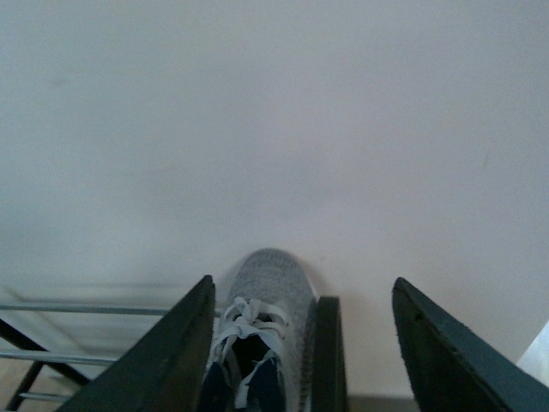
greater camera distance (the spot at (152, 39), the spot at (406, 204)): spot at (406, 204)
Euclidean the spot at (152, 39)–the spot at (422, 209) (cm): 24.7
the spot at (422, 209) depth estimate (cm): 29.2
